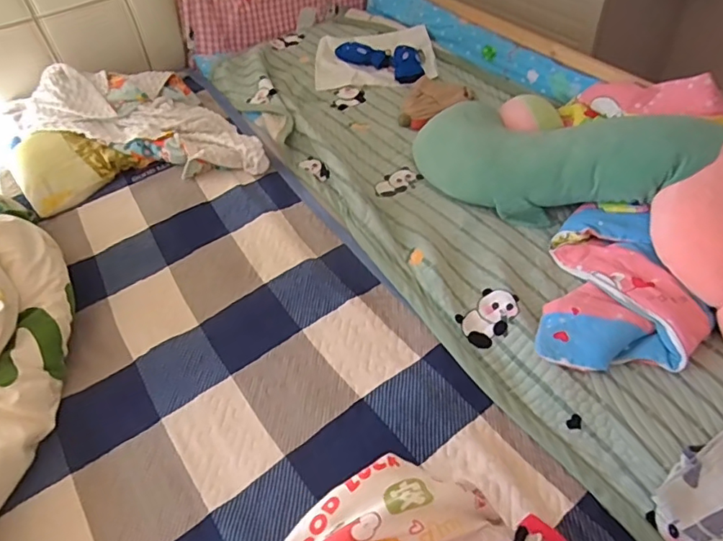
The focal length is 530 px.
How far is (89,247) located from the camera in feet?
3.961

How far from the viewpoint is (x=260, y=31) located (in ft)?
5.920

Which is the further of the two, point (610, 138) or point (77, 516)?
point (610, 138)

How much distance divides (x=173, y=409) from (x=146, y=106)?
0.928 m

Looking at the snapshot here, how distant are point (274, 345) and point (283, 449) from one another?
203mm

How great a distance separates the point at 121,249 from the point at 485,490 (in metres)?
0.919

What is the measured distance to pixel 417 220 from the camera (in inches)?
46.42

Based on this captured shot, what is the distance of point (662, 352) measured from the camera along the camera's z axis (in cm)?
86.6

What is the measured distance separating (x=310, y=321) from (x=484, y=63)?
1029 millimetres

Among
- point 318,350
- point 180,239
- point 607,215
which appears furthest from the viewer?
point 180,239

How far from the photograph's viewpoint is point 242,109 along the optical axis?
1.570m

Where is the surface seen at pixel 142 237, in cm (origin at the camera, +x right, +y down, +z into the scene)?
(-51.0, -7.6, 122.2)

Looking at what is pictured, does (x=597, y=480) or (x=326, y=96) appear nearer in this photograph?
(x=597, y=480)

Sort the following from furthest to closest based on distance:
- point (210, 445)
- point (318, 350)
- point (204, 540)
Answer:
point (318, 350) > point (210, 445) > point (204, 540)

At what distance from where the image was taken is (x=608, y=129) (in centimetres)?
102.1

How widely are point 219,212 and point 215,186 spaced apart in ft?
0.342

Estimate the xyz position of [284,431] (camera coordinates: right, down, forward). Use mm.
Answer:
(-126, 262, 856)

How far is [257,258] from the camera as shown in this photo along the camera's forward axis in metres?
1.136

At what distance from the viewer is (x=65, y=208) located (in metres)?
1.295

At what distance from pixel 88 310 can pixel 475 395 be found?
0.778 m

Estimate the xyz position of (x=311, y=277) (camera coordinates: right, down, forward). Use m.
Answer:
(-0.102, 0.014, 1.070)

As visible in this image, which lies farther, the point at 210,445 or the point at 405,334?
the point at 405,334

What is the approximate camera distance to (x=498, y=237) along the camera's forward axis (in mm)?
1120
